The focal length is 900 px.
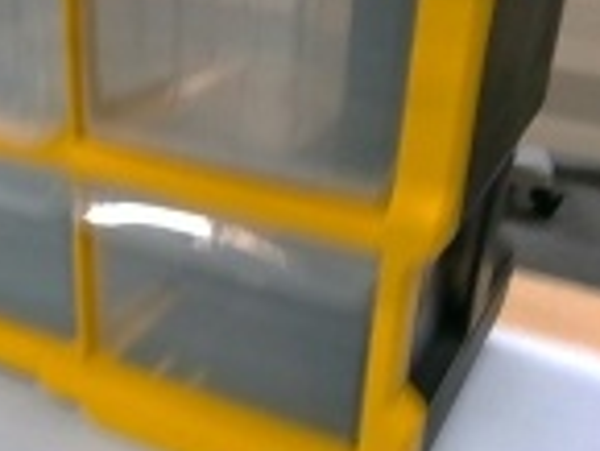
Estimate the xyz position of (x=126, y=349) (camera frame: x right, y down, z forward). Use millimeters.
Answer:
(-69, 49, 351)

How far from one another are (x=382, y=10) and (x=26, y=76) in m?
0.135

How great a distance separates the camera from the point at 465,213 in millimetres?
283

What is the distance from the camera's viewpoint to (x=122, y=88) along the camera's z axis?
30.1 cm

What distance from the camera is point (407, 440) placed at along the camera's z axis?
300mm

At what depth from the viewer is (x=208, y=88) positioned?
0.288 metres

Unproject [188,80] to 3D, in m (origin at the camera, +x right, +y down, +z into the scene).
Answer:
(-0.037, -0.047, 0.290)

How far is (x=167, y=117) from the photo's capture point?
299 mm

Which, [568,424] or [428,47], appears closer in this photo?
[428,47]

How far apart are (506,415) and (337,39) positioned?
196mm

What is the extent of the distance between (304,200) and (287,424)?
9.2cm

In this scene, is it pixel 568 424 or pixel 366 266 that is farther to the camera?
pixel 568 424

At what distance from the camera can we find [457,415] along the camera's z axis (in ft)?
1.258

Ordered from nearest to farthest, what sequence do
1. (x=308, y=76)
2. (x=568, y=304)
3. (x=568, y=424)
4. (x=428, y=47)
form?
(x=428, y=47) < (x=308, y=76) < (x=568, y=424) < (x=568, y=304)

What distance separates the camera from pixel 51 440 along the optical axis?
0.346 m

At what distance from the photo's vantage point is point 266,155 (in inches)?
11.34

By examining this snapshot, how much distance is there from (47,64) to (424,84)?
0.136 m

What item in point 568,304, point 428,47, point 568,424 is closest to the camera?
point 428,47

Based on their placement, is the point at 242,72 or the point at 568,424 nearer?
the point at 242,72

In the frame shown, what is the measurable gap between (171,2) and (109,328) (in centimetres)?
13.6

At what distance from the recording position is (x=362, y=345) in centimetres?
30.1

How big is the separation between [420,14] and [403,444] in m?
0.139

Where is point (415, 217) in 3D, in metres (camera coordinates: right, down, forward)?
(0.032, -0.002, 0.264)
